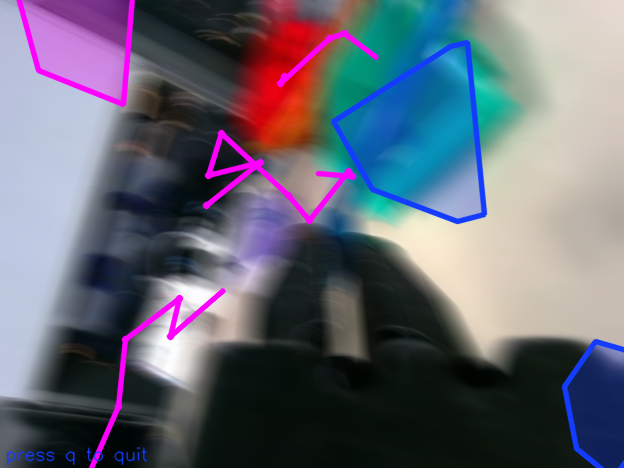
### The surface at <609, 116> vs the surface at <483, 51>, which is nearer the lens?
surface at <609, 116>

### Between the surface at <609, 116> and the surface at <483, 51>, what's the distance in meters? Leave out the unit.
0.116

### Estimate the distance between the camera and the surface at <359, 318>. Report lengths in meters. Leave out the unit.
0.088

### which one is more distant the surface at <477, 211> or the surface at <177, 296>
surface at <177, 296>

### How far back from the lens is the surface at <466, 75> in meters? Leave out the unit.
0.233

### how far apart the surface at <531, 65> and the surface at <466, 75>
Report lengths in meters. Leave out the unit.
0.039

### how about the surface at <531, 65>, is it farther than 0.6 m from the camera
No

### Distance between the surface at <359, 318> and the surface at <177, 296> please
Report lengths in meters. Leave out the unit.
0.632

